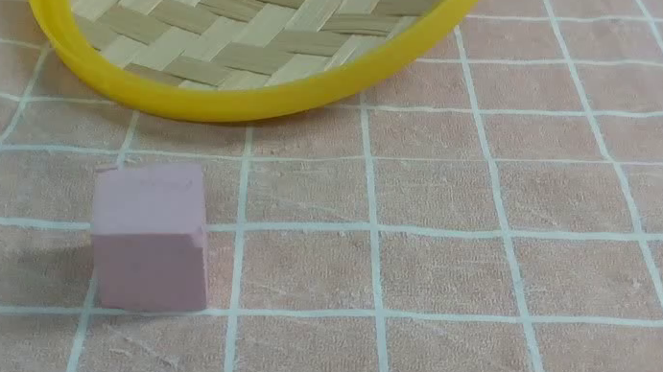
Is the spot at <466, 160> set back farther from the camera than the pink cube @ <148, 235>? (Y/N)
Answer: Y.
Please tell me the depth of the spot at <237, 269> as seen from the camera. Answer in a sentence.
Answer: Relative to the camera, the spot at <237, 269> sits at a depth of 29.6 centimetres.
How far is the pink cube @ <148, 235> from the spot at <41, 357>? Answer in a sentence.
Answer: A straight line from the pink cube @ <148, 235> to the spot at <41, 357> would be 5.2 centimetres long.
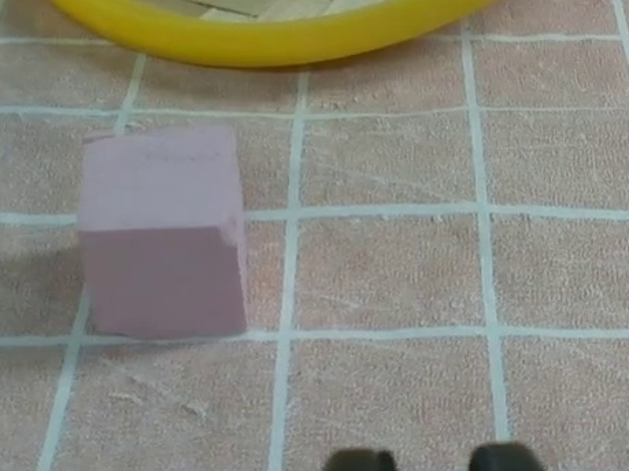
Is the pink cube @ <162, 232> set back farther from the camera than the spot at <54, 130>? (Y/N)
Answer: N.
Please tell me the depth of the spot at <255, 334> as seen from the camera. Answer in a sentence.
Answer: Relative to the camera, the spot at <255, 334> sits at a depth of 28.8 centimetres.
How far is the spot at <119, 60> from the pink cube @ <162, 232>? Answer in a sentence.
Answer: A straight line from the spot at <119, 60> to the pink cube @ <162, 232> would be 11.7 centimetres long.
